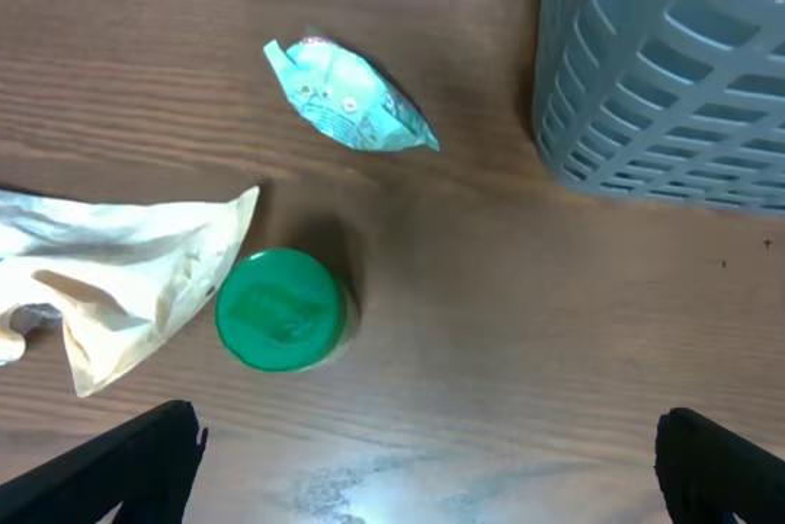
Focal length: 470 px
Operator: Were the beige bag at (x=127, y=264) exchanged with an item placed at the very middle of the picture, in which direction, right or left, would the beige bag at (x=127, y=264) be carried?
Robot: right
Operator: Fill the blank with right or left so the sentence is incorrect for the camera view: 'The gripper is not to the ___ of the pale green packet at (x=343, y=96).'
Robot: right
